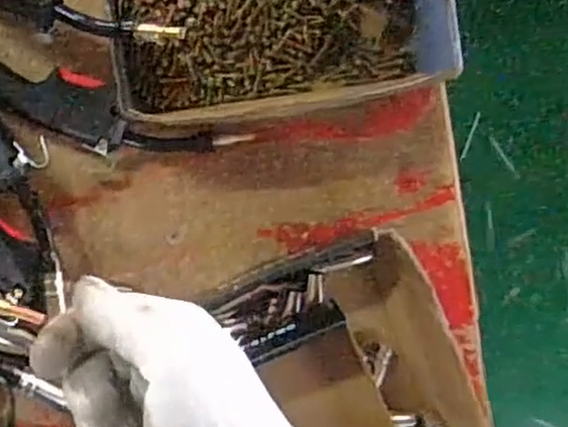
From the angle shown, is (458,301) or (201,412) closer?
(201,412)

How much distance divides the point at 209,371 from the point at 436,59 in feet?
0.991

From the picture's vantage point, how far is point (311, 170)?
1.911ft

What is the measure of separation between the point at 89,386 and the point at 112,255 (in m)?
0.221

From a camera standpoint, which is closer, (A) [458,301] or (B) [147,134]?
(B) [147,134]

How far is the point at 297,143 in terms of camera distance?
57.8cm

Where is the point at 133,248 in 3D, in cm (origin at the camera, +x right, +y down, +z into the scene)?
(-11.9, 2.8, 55.8)

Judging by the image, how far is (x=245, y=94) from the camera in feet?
1.798

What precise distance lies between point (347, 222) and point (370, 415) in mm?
150

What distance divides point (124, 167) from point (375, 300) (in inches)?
9.16

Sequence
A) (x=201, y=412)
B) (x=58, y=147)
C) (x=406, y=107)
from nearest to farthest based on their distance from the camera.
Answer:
1. (x=201, y=412)
2. (x=58, y=147)
3. (x=406, y=107)

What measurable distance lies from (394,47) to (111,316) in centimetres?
34.5

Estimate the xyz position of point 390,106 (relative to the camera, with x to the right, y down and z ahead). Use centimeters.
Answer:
(8.7, -8.8, 58.7)

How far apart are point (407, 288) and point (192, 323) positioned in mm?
256

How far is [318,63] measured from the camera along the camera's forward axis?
1.827 feet

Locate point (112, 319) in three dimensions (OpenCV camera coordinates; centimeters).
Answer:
(-8.1, 4.9, 33.3)

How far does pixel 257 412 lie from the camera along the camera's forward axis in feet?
1.128

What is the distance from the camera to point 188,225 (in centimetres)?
56.8

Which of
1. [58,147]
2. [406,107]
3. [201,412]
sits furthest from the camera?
[406,107]

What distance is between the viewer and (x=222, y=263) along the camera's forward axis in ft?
1.870

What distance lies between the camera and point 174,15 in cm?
52.1

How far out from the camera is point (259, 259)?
1.887ft

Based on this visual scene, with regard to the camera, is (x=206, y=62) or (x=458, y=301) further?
(x=458, y=301)
